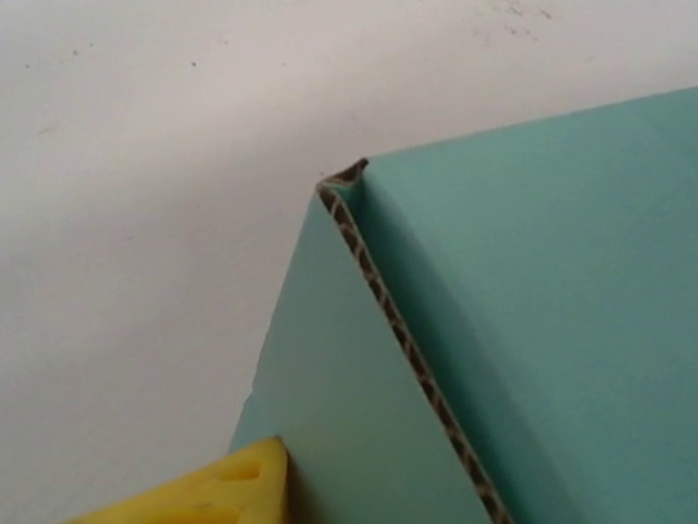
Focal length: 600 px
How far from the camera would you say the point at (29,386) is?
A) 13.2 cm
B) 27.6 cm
A
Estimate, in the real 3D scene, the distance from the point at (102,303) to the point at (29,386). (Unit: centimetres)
2.4 cm
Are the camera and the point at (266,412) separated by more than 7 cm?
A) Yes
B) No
A
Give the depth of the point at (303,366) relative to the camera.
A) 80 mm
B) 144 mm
A
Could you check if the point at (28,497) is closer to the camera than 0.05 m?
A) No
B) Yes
A
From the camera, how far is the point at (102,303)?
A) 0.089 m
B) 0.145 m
B
